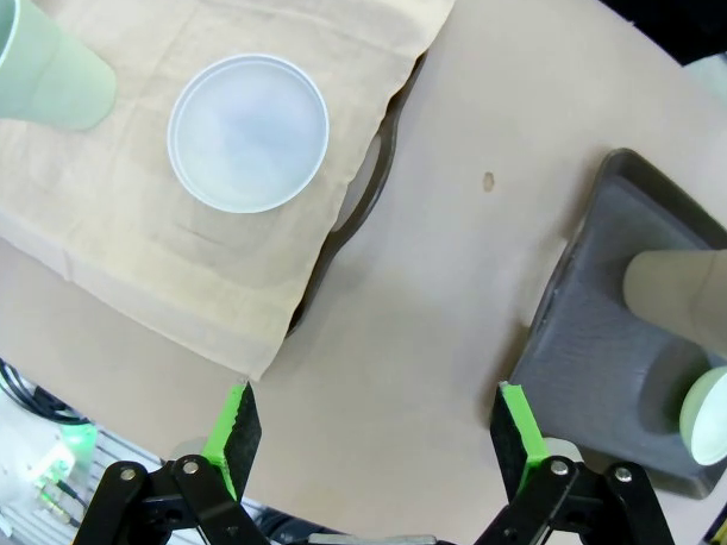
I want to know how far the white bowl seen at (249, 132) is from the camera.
31.9 centimetres.

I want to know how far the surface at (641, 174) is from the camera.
33.3 centimetres.

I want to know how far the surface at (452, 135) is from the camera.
34.0 centimetres.

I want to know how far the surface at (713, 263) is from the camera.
23.8 centimetres.

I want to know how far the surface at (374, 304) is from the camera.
35.2 centimetres.

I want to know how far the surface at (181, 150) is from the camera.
28.4 centimetres.

